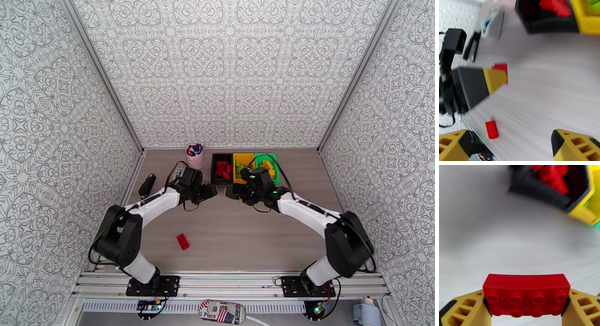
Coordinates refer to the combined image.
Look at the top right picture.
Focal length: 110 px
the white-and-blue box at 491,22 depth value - 0.33 m
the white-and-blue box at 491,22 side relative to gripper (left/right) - left
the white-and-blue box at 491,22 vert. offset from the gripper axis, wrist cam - 0.11 m up
